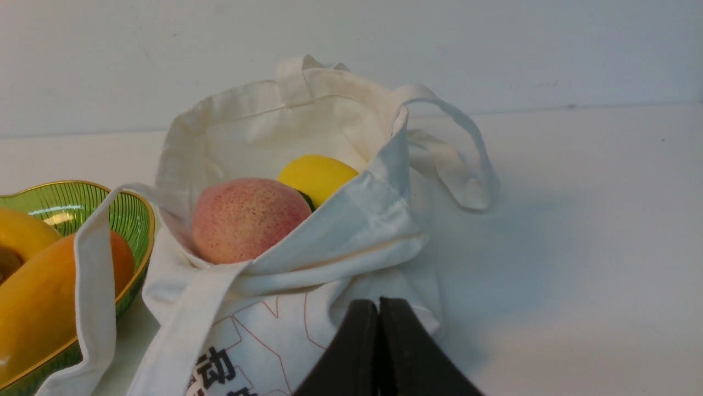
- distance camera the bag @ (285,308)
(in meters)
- Around 0.243 m.
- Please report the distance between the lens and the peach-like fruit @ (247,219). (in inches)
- Around 11.3 in.
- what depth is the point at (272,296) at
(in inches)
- Around 9.8 in.
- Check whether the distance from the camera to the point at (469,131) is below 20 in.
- Yes.
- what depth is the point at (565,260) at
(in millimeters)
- Around 365 mm.
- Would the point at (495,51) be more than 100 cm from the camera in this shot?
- No.
